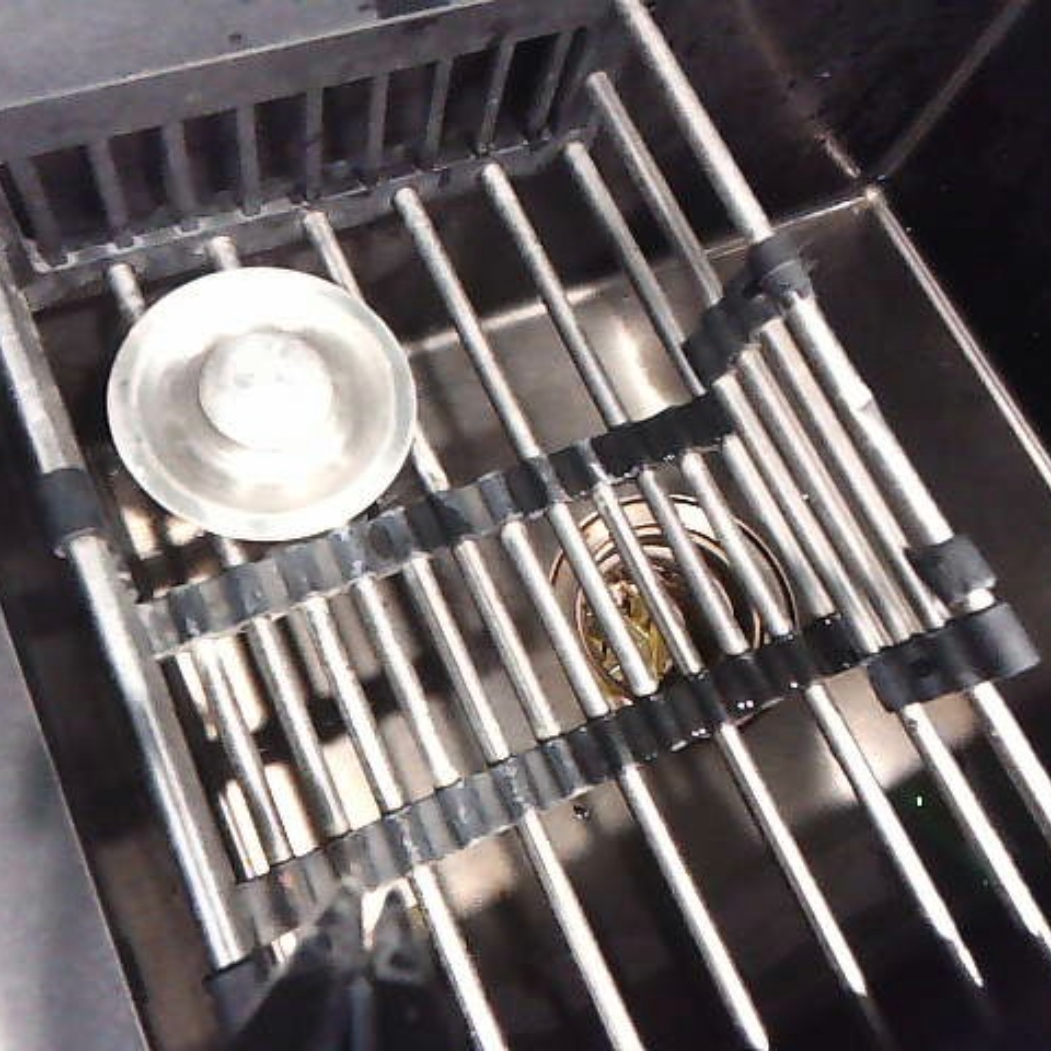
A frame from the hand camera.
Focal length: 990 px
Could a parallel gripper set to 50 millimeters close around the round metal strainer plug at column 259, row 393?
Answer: no
